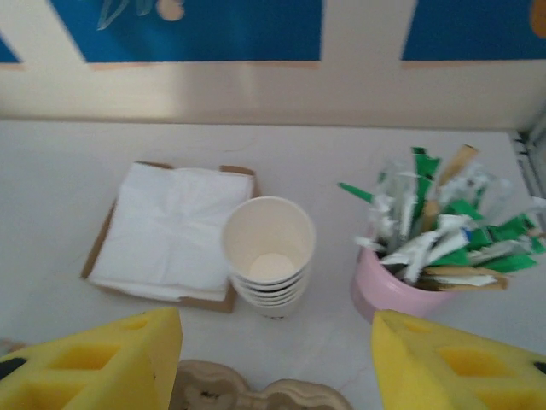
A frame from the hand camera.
Query: Along the viewing direction, how far away is the spot at column 87, row 228 (centimeters)?
Result: That's 55.8 cm.
Query: Depth of the spot at column 159, row 183 from the viewer (centimeters)?
Result: That's 53.3 cm.
Query: Say whether the spot at column 193, row 342 sits closer to the lens than the spot at column 345, row 95 does. True or false?
Result: true
Query: The spot at column 531, row 49 is how far from the camera (centimeters)?
Result: 49.3 cm from the camera.
Query: Give me the range from the camera to the spot at column 54, row 287. [centimeters]
Result: The spot at column 54, row 287 sits about 50.5 cm away.
Query: The spot at column 410, row 204 — depth (centimeters)?
Result: 29.4 cm.
Query: how far apart the spot at column 193, row 342 and the spot at column 54, row 287
[centimeters]
Result: They're about 24.0 cm apart.
